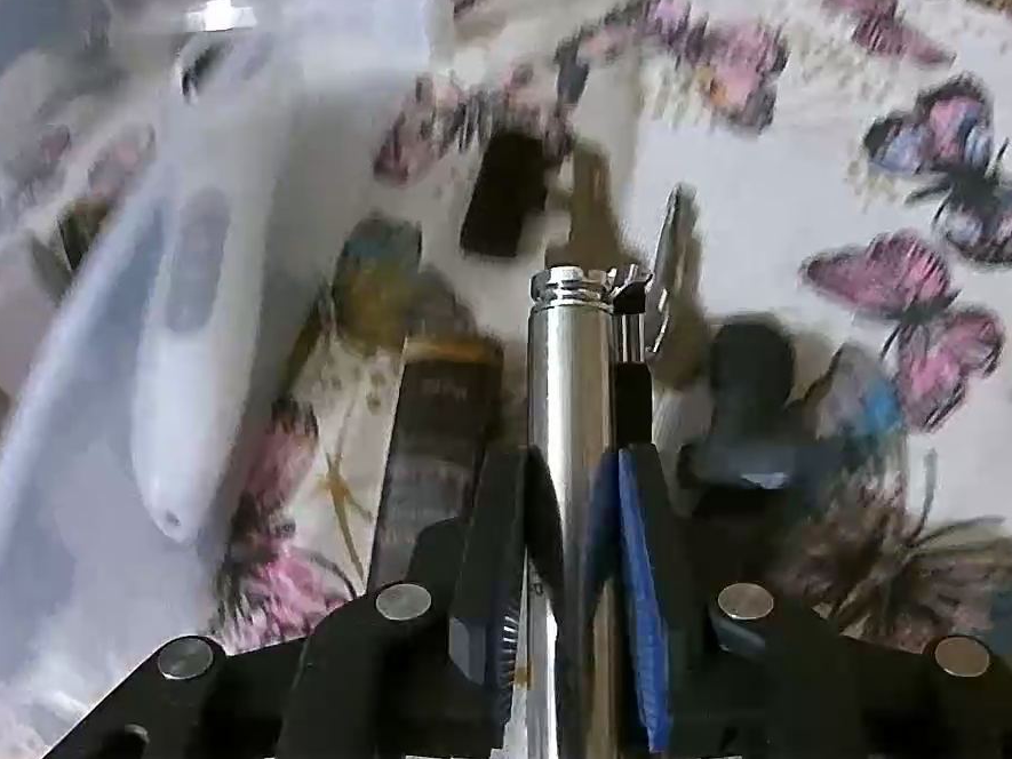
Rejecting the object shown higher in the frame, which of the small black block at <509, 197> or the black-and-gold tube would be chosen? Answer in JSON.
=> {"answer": "the black-and-gold tube"}
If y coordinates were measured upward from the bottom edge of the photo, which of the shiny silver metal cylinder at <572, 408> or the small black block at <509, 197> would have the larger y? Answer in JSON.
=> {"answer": "the small black block"}
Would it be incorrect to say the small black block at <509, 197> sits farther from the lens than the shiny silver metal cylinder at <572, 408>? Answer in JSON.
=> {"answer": "no"}
